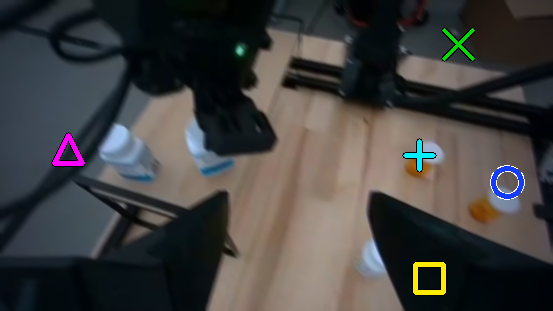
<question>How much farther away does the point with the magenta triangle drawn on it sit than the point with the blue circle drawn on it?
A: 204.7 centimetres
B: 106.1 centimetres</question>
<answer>B</answer>
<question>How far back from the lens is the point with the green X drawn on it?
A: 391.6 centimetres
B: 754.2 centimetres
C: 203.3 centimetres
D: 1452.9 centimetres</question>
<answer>C</answer>
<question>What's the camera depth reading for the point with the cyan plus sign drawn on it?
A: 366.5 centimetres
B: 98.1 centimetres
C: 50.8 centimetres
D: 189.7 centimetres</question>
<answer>C</answer>
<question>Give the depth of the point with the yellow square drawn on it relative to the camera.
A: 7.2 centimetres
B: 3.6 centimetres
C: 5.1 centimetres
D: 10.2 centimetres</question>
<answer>A</answer>
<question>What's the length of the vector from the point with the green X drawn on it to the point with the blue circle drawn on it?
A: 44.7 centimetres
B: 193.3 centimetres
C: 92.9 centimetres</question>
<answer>B</answer>
